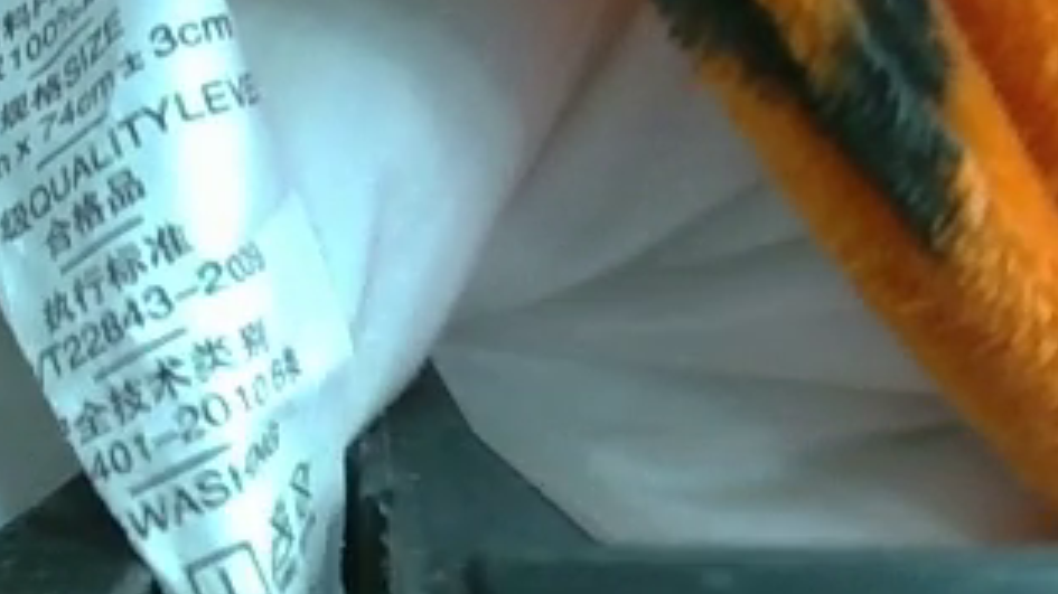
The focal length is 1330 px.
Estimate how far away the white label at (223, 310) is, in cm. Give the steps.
Real size ~ 2.1 cm
Opposite edges: (39, 369), (328, 278)
Size in pixels = sqrt((328 - 39)**2 + (369 - 278)**2) = 303 px
Distance = focal length * real size / size in pixels = 1330 * 2.1 / 303 = 9.2 cm
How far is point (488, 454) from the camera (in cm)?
10.2
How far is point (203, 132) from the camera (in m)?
0.090
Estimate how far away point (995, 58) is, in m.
0.076
